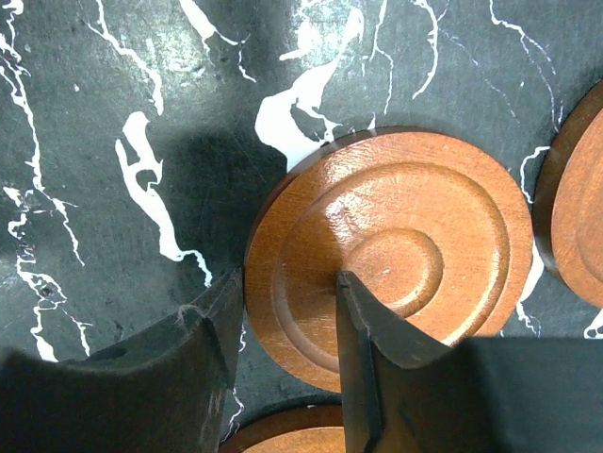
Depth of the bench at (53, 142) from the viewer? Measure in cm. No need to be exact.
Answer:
It's about 13 centimeters away.
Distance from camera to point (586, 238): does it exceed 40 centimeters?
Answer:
no
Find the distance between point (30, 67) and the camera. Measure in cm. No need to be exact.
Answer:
I'd estimate 12 centimeters.
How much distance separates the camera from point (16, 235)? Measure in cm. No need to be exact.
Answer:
Point (16, 235) sits about 14 centimeters away.
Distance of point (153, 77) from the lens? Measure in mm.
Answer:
Somewhere near 124 millimeters.
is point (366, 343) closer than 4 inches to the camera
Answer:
yes
